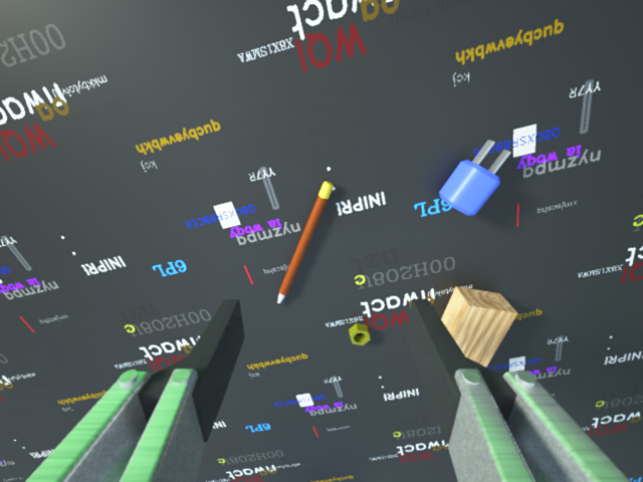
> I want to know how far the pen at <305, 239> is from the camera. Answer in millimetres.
219
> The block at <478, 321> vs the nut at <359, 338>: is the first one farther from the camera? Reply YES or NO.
NO
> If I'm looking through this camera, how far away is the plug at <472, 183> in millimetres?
183
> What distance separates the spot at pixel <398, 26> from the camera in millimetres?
169
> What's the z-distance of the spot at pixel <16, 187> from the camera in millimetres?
210
